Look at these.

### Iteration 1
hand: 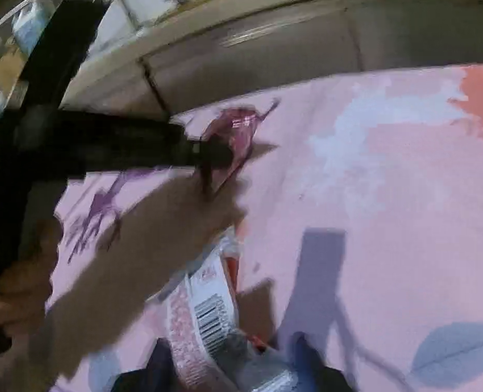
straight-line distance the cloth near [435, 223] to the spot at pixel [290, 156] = 11.7cm
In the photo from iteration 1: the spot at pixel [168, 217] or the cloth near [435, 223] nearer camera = The cloth near [435, 223]
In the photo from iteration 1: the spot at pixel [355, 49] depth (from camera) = 52.7cm

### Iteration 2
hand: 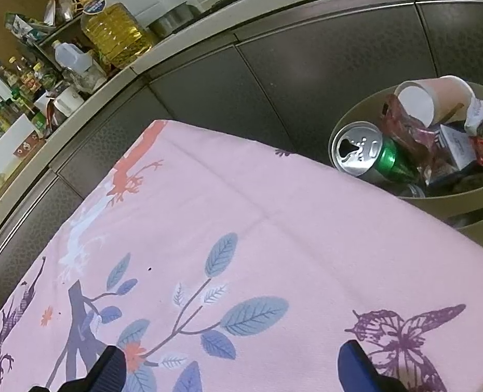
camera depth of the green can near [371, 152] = 26.5cm
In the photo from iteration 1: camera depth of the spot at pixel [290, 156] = 23.0cm
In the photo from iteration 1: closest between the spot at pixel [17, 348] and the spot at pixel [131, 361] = The spot at pixel [131, 361]
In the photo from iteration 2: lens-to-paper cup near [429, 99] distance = 25.9cm
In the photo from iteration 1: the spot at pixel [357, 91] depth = 28.3cm
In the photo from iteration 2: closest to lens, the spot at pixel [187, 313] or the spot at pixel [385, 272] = The spot at pixel [385, 272]
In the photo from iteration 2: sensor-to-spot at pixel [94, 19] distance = 90.6cm
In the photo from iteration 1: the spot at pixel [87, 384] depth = 14.3cm
